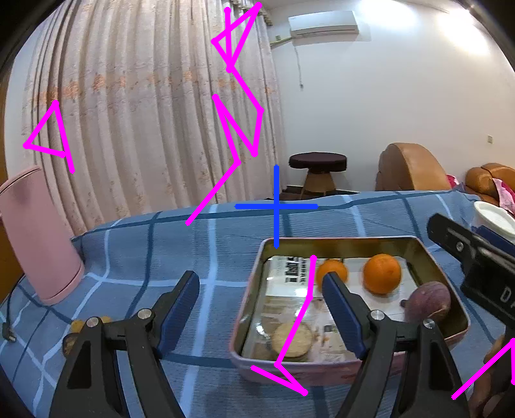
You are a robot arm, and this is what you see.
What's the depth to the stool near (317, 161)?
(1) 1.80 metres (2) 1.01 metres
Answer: (1) 1.80 metres
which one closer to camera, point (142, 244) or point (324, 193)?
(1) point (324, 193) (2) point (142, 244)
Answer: (2) point (142, 244)
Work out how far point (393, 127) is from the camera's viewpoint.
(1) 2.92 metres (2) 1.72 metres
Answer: (2) 1.72 metres
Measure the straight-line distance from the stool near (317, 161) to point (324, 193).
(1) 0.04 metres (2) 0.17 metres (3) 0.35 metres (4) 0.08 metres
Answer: (3) 0.35 metres
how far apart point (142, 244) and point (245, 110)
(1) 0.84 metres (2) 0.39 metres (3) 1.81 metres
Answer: (3) 1.81 metres
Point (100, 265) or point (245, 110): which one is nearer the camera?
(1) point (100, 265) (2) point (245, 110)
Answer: (1) point (100, 265)
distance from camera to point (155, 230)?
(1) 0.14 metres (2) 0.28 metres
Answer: (2) 0.28 metres
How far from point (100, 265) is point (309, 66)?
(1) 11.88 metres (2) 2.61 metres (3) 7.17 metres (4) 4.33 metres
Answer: (2) 2.61 metres
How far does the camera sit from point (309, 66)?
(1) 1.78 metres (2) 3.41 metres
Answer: (1) 1.78 metres
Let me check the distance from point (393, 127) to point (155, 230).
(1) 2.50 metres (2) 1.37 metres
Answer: (1) 2.50 metres
